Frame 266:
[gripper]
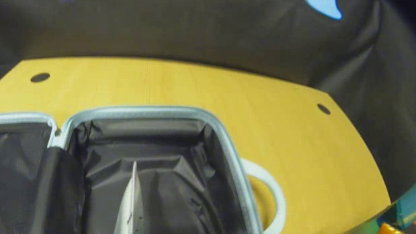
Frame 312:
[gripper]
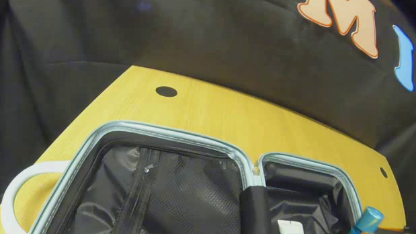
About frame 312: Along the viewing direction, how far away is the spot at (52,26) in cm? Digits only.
46.3
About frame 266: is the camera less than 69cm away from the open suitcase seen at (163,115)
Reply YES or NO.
YES
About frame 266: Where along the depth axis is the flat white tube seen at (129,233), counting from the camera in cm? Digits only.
9.1
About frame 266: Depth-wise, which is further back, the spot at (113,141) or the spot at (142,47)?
spot at (142,47)
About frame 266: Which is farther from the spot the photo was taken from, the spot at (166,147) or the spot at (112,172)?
spot at (166,147)
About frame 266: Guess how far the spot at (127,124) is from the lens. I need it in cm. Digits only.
29.2
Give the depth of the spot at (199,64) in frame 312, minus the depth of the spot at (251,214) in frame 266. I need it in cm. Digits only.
39.2
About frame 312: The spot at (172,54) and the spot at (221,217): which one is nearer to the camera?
spot at (221,217)
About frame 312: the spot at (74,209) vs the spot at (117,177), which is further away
spot at (117,177)
